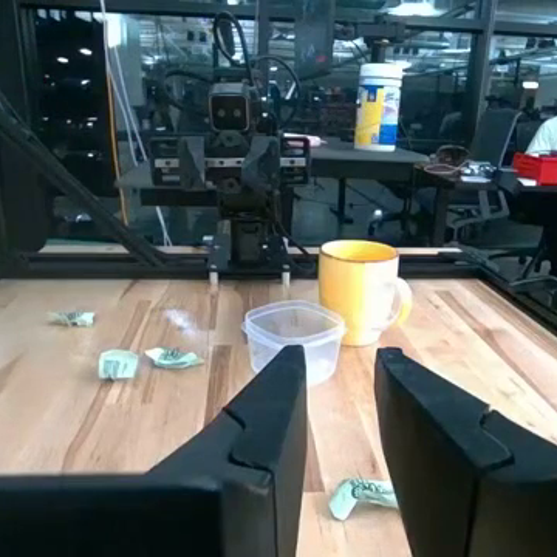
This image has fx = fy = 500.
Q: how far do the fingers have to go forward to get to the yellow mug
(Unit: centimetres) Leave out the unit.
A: 38.9
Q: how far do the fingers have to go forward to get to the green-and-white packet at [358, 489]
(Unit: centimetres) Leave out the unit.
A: 17.1
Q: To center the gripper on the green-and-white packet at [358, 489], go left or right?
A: right
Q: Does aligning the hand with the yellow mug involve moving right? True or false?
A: true
